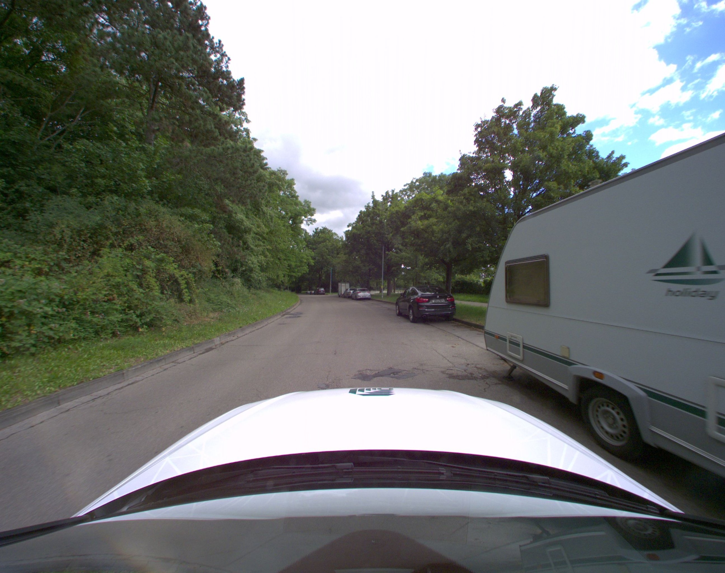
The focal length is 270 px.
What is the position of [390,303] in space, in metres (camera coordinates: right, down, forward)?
(2.09, 1.72, 24.97)

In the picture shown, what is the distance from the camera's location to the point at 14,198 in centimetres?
846

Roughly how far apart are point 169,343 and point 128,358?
1256 mm

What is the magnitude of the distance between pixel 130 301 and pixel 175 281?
2198 mm

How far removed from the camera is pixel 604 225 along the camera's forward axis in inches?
97.0

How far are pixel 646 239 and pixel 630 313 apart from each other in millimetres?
592

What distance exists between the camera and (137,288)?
6.90 m

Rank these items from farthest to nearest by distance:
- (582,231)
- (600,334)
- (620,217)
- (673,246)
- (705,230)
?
(582,231) → (600,334) → (620,217) → (673,246) → (705,230)

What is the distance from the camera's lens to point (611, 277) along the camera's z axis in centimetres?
241

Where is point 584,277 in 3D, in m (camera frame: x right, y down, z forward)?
(2.15, -0.07, 2.69)

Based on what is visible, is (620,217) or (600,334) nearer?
(620,217)

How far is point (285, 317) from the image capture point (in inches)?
594

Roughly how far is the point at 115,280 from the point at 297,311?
12.8 metres

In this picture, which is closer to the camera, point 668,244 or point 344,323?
point 668,244

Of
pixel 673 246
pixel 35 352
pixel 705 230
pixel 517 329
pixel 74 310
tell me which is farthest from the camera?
pixel 74 310

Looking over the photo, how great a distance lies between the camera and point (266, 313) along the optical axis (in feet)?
45.8

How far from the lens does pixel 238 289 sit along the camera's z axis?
15264mm

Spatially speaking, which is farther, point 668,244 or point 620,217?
point 620,217

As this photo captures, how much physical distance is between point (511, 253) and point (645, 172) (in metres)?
1.93

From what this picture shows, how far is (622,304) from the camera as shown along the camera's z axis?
231 centimetres

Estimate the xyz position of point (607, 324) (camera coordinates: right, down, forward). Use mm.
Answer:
(2163, 357, 2446)

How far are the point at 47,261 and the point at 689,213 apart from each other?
34.3 ft

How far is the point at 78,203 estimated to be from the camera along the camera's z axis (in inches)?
291
